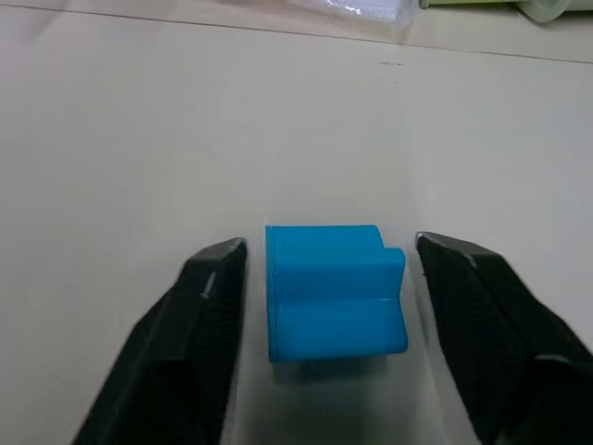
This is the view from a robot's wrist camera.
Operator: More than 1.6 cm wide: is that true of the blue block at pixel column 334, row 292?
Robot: yes
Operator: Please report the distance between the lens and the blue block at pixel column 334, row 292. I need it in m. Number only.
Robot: 0.083
